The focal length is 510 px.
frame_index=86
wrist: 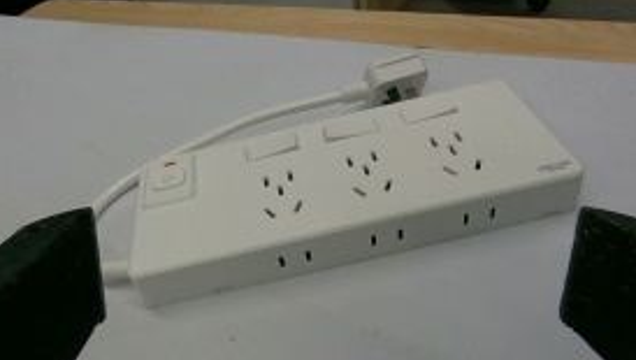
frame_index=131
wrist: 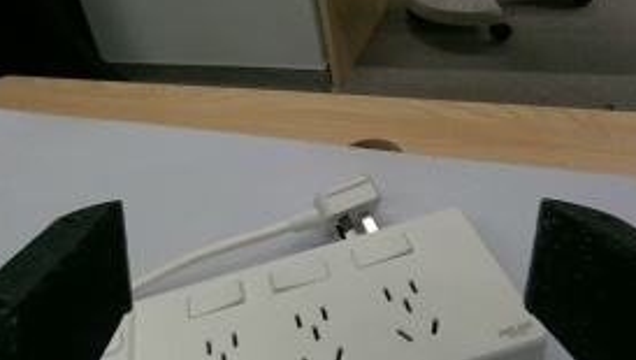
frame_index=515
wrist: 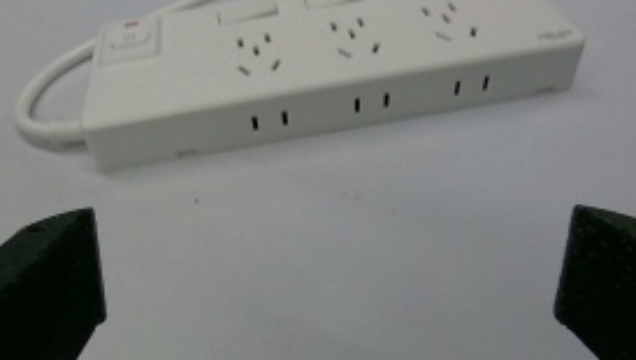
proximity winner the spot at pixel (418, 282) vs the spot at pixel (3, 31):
The spot at pixel (418, 282)
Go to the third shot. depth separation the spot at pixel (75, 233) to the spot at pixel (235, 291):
0.089 meters
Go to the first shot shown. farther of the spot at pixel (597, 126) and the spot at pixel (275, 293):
The spot at pixel (597, 126)
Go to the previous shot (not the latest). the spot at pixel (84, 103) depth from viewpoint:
0.552 meters
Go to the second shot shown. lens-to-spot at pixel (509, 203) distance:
0.305 meters
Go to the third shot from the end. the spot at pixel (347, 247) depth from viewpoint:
0.236 meters
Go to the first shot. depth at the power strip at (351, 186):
0.246 meters
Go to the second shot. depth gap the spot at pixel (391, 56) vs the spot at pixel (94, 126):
1.283 meters
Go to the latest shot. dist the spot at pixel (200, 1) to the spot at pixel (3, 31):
0.128 meters
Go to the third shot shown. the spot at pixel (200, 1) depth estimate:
0.318 meters
